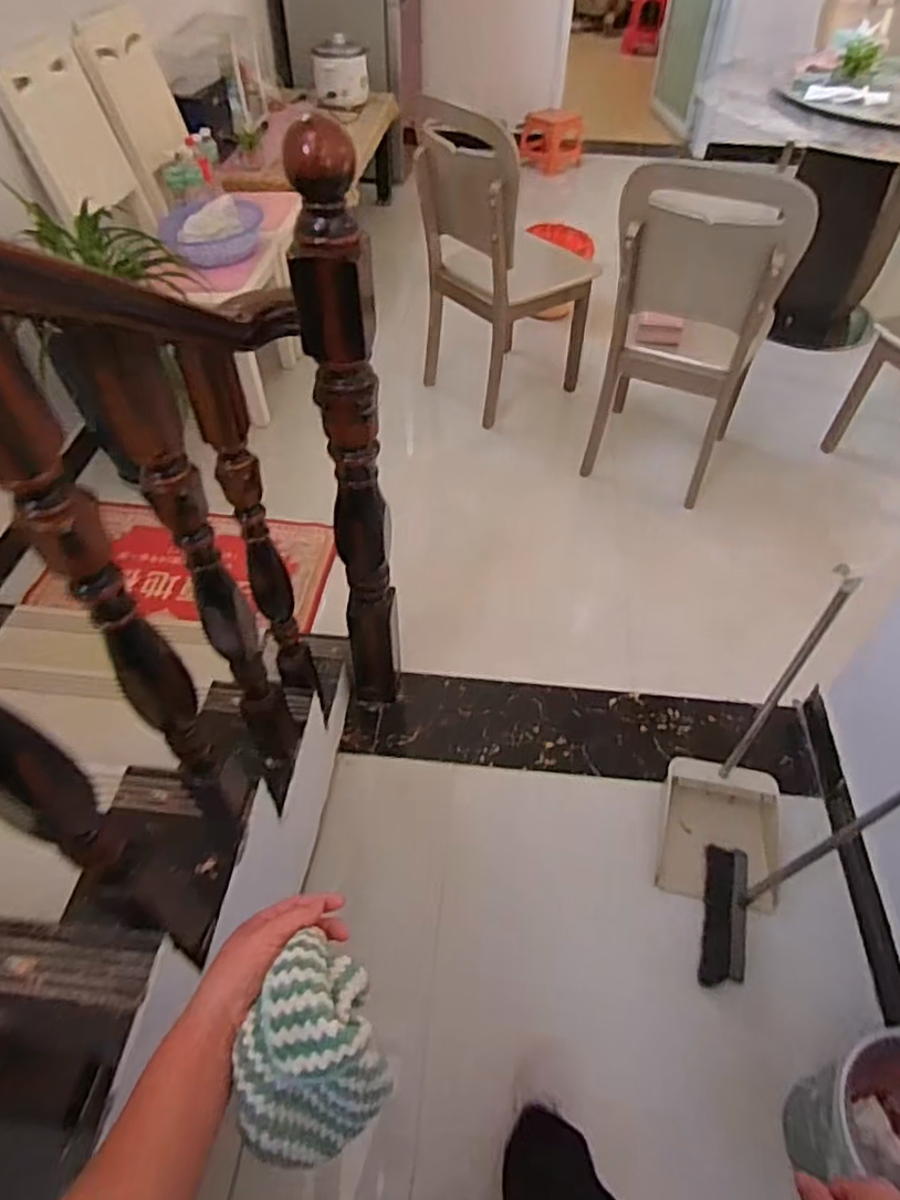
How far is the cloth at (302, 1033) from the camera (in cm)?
45.8
